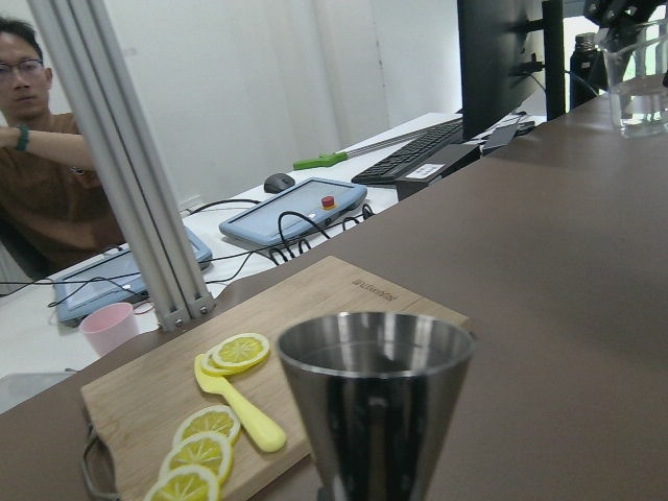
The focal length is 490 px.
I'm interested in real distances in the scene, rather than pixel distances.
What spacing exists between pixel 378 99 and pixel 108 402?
2170 mm

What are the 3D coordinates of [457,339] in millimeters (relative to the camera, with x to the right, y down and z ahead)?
(30, 21, 120)

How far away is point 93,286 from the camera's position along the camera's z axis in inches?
37.82

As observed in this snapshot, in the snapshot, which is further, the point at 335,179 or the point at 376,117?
the point at 376,117

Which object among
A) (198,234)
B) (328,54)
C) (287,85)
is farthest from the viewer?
(287,85)

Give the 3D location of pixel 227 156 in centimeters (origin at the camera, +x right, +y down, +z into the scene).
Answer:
(-59.3, -53.6, 267.3)

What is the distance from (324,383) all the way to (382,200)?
1007 millimetres

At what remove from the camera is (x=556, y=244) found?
58.7cm

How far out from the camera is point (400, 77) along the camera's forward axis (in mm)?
2376

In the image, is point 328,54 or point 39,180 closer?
point 39,180

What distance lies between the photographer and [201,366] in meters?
0.473

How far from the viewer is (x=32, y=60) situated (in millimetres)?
1198

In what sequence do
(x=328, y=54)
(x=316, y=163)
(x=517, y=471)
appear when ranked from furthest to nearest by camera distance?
(x=328, y=54) → (x=316, y=163) → (x=517, y=471)

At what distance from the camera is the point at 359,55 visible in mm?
2360

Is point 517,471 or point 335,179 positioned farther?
point 335,179

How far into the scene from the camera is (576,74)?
116.0 centimetres

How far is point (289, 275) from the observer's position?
0.651 m

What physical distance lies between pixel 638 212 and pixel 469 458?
0.436m

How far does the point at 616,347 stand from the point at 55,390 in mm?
569

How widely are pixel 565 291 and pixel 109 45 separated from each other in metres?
0.522

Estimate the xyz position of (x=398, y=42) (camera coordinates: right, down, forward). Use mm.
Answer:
(303, -1009, 2319)

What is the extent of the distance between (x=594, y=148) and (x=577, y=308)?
47.8 cm

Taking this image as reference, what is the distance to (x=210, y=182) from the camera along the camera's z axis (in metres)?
2.654
